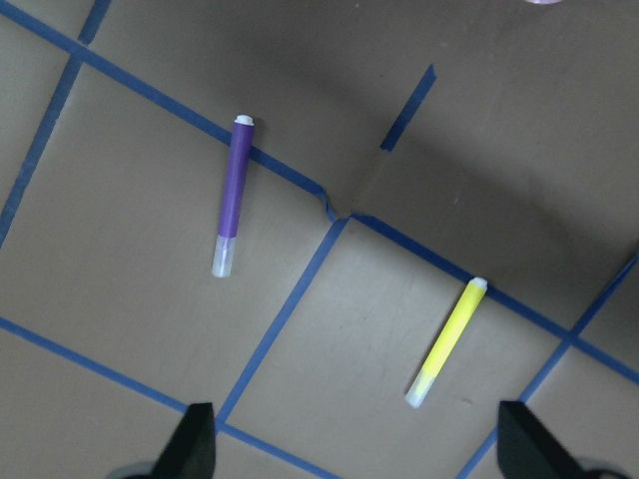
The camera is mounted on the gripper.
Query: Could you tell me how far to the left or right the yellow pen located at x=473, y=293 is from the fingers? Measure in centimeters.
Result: right 11.6 cm
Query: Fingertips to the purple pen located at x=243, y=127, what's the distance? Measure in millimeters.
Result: 246 mm
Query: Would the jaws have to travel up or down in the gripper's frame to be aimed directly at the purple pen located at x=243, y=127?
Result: up
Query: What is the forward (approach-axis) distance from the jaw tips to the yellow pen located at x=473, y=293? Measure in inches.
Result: 9.1 in
